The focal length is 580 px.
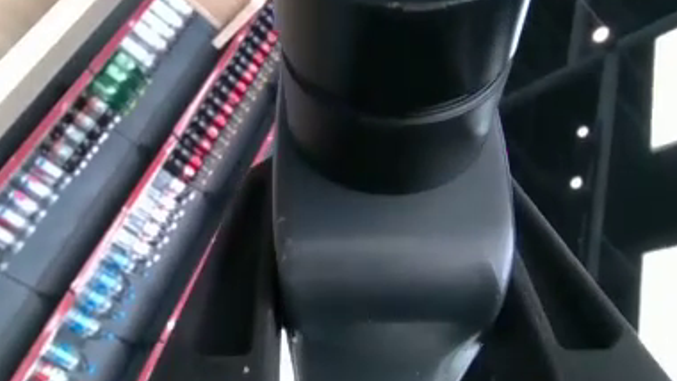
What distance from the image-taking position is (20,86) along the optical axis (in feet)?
2.010

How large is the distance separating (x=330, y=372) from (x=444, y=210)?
43 mm

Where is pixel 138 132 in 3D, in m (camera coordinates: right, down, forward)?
(-0.796, -0.231, 2.290)

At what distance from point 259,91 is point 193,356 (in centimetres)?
276.6

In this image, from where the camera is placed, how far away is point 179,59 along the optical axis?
2490 mm

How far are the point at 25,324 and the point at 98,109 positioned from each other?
82.1cm

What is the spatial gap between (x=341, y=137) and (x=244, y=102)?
2704mm

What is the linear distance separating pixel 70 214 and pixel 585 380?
7.217ft

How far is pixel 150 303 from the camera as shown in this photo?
2.236 m

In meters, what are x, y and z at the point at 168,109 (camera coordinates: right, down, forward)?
(-0.711, -0.339, 2.416)

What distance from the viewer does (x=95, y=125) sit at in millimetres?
2155

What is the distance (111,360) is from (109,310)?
18.5 cm

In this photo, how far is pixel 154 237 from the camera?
7.457ft

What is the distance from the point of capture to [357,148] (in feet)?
0.249

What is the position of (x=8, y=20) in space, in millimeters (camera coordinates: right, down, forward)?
(-443, -228, 767)

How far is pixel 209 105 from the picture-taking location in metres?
2.551

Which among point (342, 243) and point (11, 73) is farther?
point (11, 73)

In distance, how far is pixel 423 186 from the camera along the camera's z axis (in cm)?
8.3

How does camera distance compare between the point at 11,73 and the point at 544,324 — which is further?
the point at 11,73

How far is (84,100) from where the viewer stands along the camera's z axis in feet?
7.016
